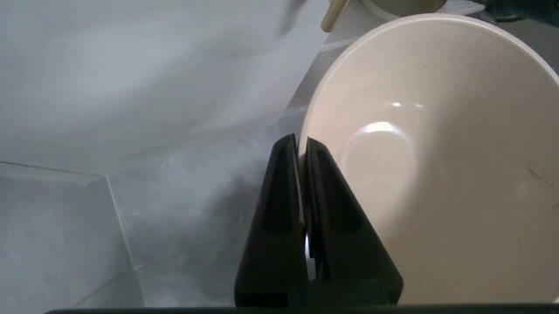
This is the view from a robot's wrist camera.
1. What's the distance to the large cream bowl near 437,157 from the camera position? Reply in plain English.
In camera coordinates, the large cream bowl near 437,157 has a depth of 17.9 centimeters.
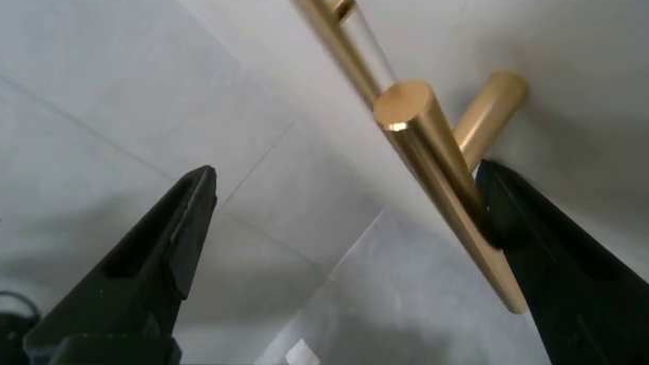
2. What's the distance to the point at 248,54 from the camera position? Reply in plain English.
In camera coordinates, the point at 248,54 has a depth of 40.9 centimeters.
